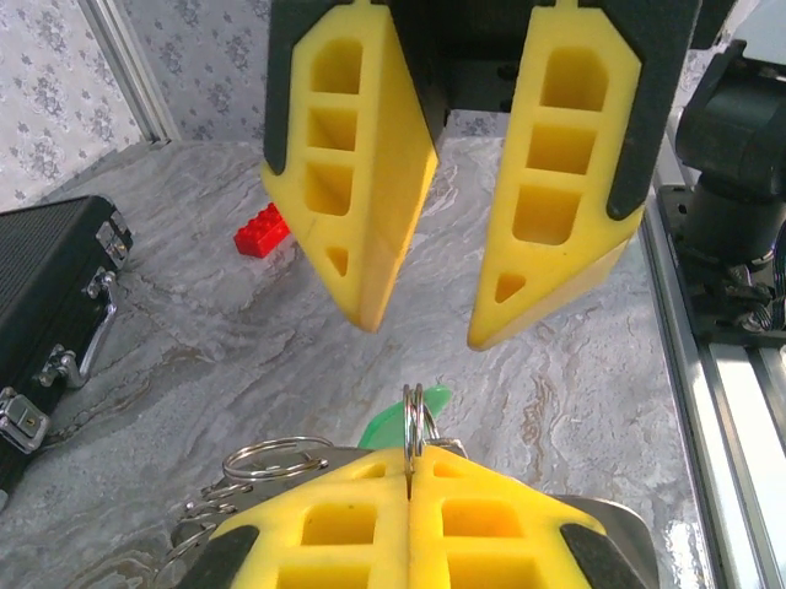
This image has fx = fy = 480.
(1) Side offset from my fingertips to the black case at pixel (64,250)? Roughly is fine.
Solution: Should be 28 centimetres left.
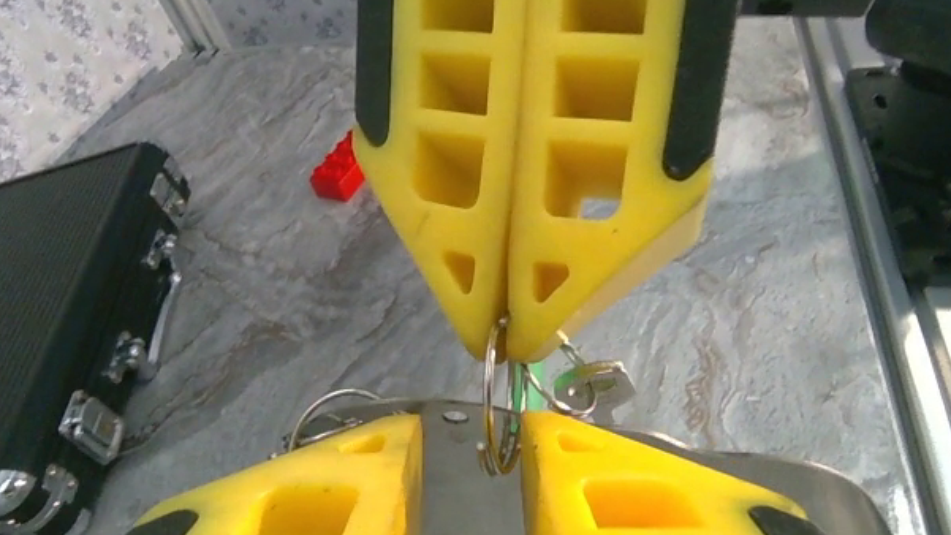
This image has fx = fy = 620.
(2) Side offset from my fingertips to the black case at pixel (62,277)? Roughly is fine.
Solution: Should be 25 centimetres left.
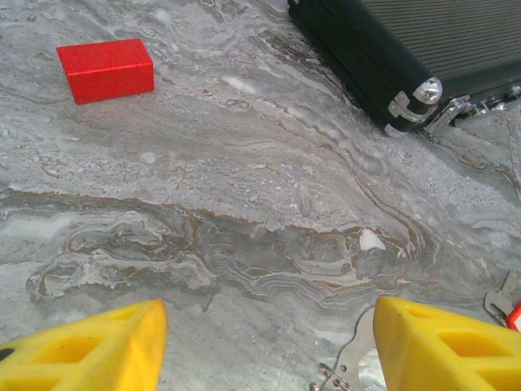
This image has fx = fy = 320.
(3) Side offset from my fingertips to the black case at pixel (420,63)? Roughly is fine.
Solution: Should be 12 centimetres right.
